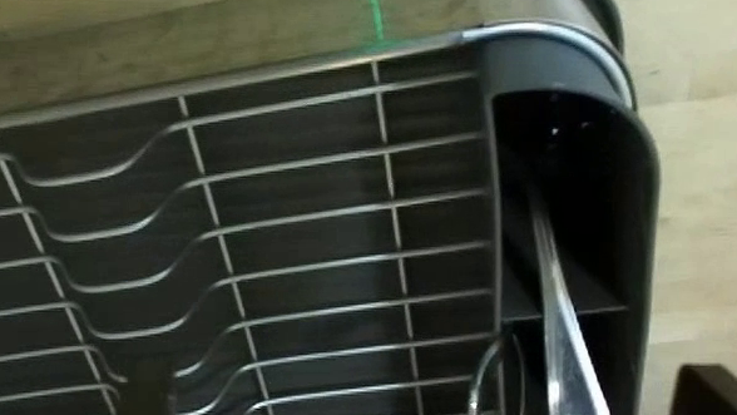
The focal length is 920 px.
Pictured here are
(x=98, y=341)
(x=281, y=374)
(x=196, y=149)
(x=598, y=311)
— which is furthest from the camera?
(x=281, y=374)

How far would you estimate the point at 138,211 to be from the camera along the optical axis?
0.43 meters

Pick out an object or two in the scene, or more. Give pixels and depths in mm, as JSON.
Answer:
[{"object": "wide handle", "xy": [580, 411], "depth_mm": 345}]

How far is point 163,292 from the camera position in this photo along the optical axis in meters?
0.45

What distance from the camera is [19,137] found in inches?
16.03

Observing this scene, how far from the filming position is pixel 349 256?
1.533 feet

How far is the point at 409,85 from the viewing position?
0.41 metres

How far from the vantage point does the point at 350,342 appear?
0.50m

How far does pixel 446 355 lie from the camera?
0.51 meters

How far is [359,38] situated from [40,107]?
11.6 cm

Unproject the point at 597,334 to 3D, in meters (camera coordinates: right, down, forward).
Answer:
(0.091, 0.052, 0.382)

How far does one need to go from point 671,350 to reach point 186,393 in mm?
300

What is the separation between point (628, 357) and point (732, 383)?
22.2 cm

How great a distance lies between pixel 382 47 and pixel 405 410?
27.6 cm

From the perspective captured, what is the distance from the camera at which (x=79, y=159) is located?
413 mm

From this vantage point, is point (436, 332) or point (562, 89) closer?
point (562, 89)

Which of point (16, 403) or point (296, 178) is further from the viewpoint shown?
point (16, 403)

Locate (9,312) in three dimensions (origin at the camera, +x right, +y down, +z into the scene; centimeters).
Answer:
(-19.0, 5.5, 46.6)
